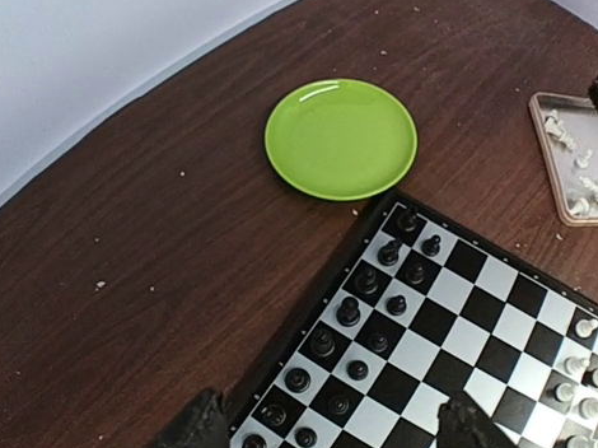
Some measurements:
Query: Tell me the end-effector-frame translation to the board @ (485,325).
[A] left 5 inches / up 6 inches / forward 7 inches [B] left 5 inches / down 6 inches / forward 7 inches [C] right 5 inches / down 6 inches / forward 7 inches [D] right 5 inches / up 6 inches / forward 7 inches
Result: [C] right 5 inches / down 6 inches / forward 7 inches
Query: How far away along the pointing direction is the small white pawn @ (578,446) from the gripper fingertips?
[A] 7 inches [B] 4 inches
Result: [B] 4 inches
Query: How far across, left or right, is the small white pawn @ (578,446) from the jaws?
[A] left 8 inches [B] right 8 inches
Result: [B] right 8 inches
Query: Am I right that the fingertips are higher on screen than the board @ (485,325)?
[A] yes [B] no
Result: [B] no
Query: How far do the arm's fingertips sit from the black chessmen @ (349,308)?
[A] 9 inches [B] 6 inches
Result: [A] 9 inches
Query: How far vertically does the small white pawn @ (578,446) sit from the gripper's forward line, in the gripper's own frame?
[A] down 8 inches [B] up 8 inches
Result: [A] down 8 inches
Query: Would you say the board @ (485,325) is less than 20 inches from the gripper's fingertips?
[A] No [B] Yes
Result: [B] Yes
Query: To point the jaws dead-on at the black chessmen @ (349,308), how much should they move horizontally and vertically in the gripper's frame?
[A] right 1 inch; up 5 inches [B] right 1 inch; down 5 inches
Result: [B] right 1 inch; down 5 inches
